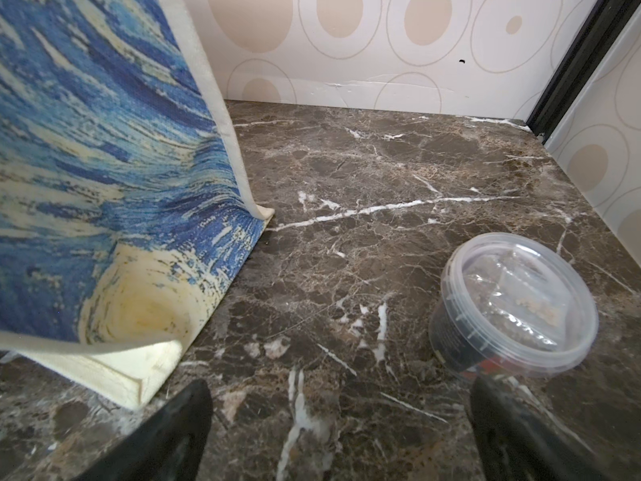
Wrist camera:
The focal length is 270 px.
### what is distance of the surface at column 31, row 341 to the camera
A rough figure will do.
Around 10 cm

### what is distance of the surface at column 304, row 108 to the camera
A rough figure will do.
Around 37 cm

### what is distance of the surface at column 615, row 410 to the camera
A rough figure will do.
Around 15 cm

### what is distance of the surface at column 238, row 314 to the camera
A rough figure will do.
Around 19 cm

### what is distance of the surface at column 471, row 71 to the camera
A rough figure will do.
Around 36 cm

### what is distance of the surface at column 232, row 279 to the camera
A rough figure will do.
Around 20 cm

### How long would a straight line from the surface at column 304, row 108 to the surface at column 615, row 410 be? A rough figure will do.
Around 40 cm

